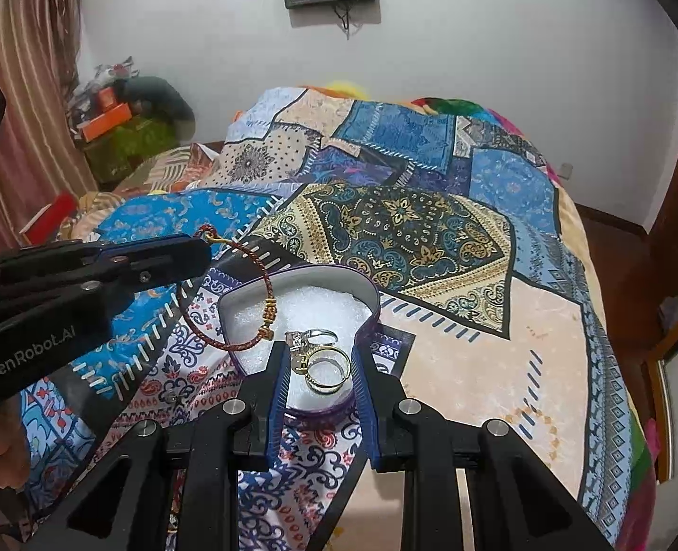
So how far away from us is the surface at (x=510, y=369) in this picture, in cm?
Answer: 17.9 centimetres.
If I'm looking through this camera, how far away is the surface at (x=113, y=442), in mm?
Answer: 132 millimetres.
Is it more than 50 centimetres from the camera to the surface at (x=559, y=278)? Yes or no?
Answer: No.
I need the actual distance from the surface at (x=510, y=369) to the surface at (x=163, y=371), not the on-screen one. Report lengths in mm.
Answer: 255 millimetres.
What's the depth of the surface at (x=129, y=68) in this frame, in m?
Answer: 1.070 metres.
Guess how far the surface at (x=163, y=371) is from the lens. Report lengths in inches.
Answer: 7.1 inches.
